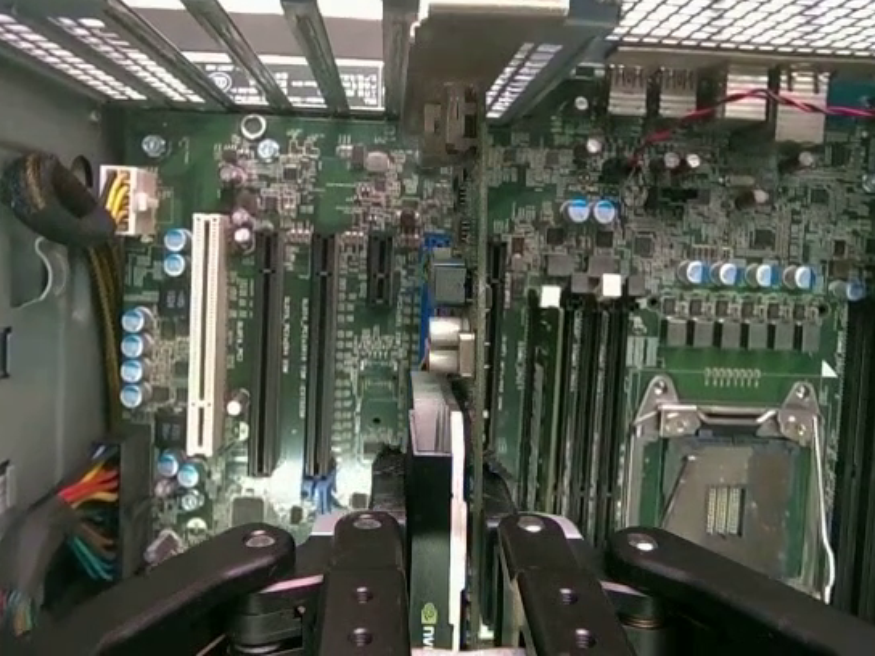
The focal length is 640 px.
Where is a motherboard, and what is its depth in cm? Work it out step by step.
Position in the image: (663, 282)
Edge pixels: (125, 289), (845, 345)
Apparent size = sqrt((845 - 125)^2 + (345 - 289)^2) = 722 px
True size ≈ 27.5 cm
Depth = focal length * true size / apparent size = 640 * 27.5 / 722 = 24.4 cm
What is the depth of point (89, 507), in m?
0.204
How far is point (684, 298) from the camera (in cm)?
23.9
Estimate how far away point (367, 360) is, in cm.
23.7
